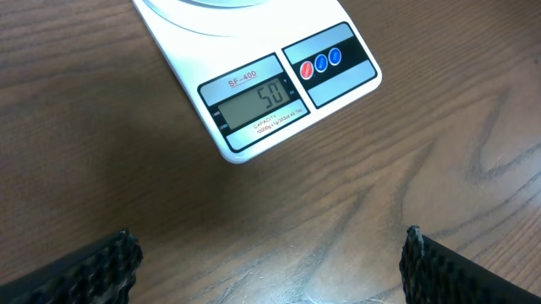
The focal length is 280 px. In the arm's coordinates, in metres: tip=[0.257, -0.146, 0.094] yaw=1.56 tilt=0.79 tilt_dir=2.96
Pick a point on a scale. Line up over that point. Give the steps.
Scale: at (273, 63)
Spot straight below the gripper: (246, 246)
Offset right in the picture ≈ 0.013 m
Offset up in the picture ≈ 0.132 m
Picture right, in the arm's axes = (cos(yaw), sin(yaw)) = (cos(1.56), sin(1.56)) = (0.011, 1.000)
Picture up, in the arm's axes = (-sin(yaw), cos(yaw)) = (-1.000, 0.011)
Move = offset right · picture right + offset up · picture up = 0.013 · (0.011, 1.000) + 0.132 · (-1.000, 0.011) = (-0.132, 0.014) m
Goal = tip + move = (0.257, -0.146) + (-0.132, 0.014) = (0.125, -0.132) m
Distance to move = √((-0.132)² + 0.014²) = 0.133 m
Lined up already (within 0.02 m)? 0.133 ≥ 0.02, so no
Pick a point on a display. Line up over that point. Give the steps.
Display: at (267, 96)
Spot straight below the gripper: (246, 246)
Offset right in the picture ≈ 0.010 m
Offset up in the picture ≈ 0.106 m
Picture right, in the arm's axes = (cos(yaw), sin(yaw)) = (cos(1.56), sin(1.56)) = (0.011, 1.000)
Picture up, in the arm's axes = (-sin(yaw), cos(yaw)) = (-1.000, 0.011)
Move = offset right · picture right + offset up · picture up = 0.010 · (0.011, 1.000) + 0.106 · (-1.000, 0.011) = (-0.106, 0.011) m
Goal = tip + move = (0.257, -0.146) + (-0.106, 0.011) = (0.151, -0.135) m
Distance to move = √((-0.106)² + 0.011²) = 0.107 m
Lined up already (within 0.02 m)? 0.107 ≥ 0.02, so no
